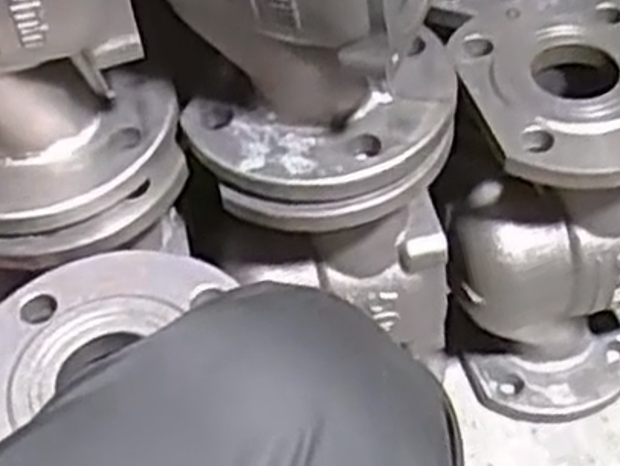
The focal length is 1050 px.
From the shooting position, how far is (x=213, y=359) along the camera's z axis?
11.48 inches

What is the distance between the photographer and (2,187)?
567 mm

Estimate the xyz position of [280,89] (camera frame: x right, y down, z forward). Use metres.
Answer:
(-0.016, -0.077, 0.559)

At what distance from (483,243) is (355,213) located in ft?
0.384

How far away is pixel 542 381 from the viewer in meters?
0.773

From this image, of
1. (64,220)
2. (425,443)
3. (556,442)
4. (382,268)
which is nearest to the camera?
(425,443)

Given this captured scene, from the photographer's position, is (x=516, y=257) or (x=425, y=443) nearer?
(x=425, y=443)

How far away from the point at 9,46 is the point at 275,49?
0.129 m

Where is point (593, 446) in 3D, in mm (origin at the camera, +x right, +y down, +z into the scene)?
(203, 153, 754)

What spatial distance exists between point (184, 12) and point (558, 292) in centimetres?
30.7

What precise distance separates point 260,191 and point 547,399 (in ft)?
1.053

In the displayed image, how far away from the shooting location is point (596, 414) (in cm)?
76.3

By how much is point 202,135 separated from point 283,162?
0.056 metres

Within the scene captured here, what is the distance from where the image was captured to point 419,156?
56.5 centimetres

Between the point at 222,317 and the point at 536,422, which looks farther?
the point at 536,422

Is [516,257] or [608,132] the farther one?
[516,257]

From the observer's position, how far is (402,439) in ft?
0.946

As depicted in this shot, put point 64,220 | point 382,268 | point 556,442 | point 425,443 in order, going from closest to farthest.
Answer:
point 425,443, point 64,220, point 382,268, point 556,442

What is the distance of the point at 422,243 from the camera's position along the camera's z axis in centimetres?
64.2

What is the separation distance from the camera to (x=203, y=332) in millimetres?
300

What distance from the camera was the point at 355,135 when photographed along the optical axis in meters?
0.571

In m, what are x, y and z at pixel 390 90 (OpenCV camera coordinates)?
(0.045, -0.080, 0.585)

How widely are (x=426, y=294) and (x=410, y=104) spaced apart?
0.490 ft
